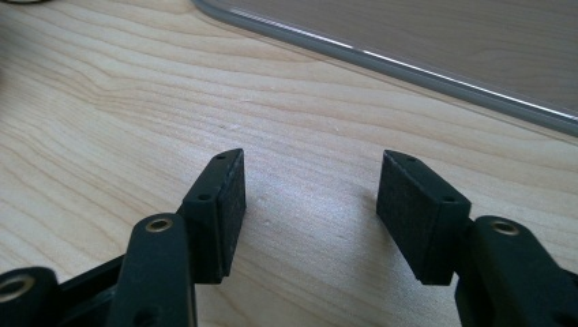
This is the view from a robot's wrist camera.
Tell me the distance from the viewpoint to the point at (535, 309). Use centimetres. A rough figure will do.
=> 5 centimetres
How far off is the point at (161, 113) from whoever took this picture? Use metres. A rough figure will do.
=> 0.13 metres
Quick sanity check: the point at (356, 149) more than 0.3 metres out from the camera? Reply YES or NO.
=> NO
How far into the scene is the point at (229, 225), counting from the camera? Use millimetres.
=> 75 millimetres
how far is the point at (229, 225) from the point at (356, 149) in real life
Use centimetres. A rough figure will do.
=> 7 centimetres
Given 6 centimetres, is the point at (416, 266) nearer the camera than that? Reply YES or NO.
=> NO
